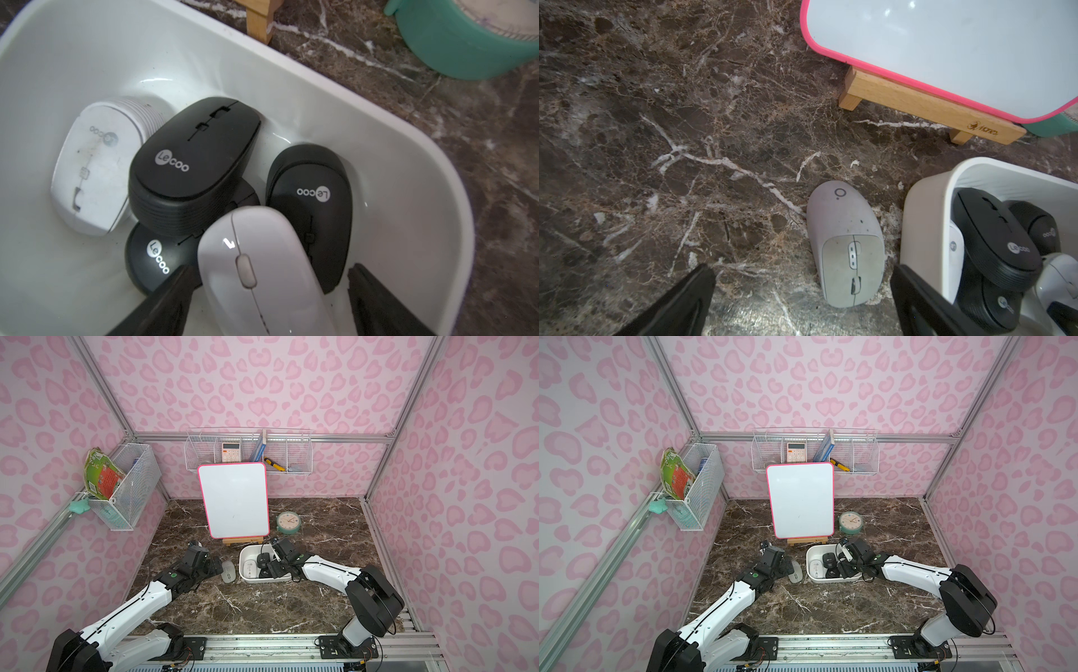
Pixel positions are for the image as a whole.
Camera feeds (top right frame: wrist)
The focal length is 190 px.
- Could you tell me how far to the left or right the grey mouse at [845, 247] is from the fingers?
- Right: 1.4 inches
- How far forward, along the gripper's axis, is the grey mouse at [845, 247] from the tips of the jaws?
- About 1.9 inches
